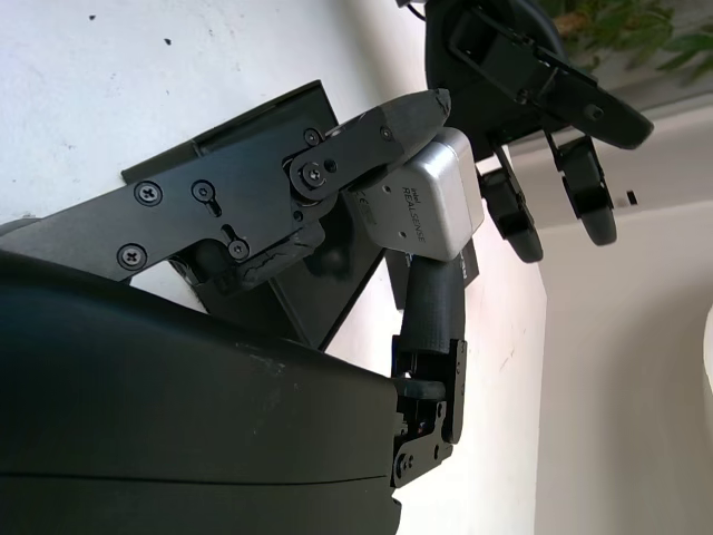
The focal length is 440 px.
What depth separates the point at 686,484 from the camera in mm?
670

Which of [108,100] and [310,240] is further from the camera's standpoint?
[108,100]

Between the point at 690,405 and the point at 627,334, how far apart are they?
0.17 metres

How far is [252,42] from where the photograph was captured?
21.1 cm

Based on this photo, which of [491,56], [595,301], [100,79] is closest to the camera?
[100,79]

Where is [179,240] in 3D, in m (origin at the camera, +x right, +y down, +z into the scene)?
(-0.031, -0.005, 0.074)

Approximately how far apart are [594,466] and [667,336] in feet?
1.03

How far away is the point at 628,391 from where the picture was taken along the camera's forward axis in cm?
81.1

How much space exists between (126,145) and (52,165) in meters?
0.03

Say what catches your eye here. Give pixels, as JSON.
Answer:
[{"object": "box", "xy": [273, 122]}]

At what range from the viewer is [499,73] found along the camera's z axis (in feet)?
0.73

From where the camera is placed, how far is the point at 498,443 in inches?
19.26

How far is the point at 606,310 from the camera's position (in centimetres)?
95.4

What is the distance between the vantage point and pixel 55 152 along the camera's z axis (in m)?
0.13

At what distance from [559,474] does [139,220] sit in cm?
85.9

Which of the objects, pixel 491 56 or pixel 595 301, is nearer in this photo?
pixel 491 56

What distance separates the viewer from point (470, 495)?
38.6 centimetres

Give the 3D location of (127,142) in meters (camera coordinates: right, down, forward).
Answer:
(-0.082, -0.043, 0.149)
